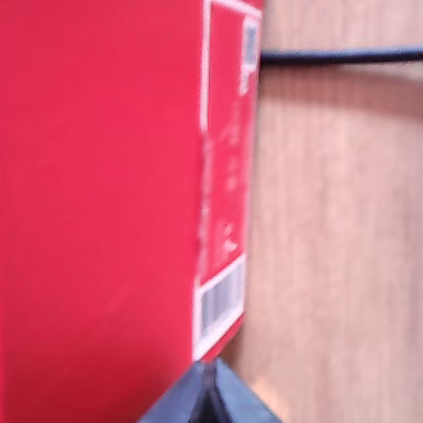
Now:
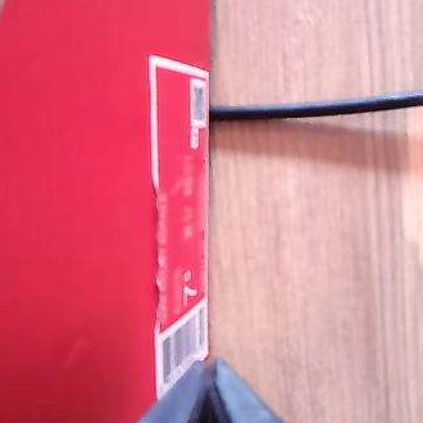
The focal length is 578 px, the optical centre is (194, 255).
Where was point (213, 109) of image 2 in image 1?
[264, 53]
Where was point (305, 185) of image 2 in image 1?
[358, 138]
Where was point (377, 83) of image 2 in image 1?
out of view
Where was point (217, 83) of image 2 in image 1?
[269, 25]
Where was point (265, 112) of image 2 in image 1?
[320, 57]
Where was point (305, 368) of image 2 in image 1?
[344, 329]
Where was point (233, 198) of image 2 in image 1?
[279, 149]
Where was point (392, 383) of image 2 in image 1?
out of view
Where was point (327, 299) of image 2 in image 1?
[372, 259]
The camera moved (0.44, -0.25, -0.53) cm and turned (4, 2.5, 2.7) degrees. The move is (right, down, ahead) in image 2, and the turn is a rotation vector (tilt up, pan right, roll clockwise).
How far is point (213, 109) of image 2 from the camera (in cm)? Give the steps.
In image 1: (264, 53)
Lens distortion: small
Without the rotation = (264, 53) rotated by (-4, -2.5, -2.7) degrees = (229, 96)
Parallax in x = 229 - 213 = 16 px
Pixels from centre = 229 - 194 = 35 px
Depth = (focal length * move right - pixels from centre * move ahead) / parallax = (578 * 0.44 - 35 * (-0.53)) / 16 = (254.32 - (-18.55)) / 16 = 272.87 / 16 = 17.1 cm
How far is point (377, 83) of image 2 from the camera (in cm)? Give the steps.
In image 1: out of view, so can't triangulate
Depth by eye: about 16.2 cm
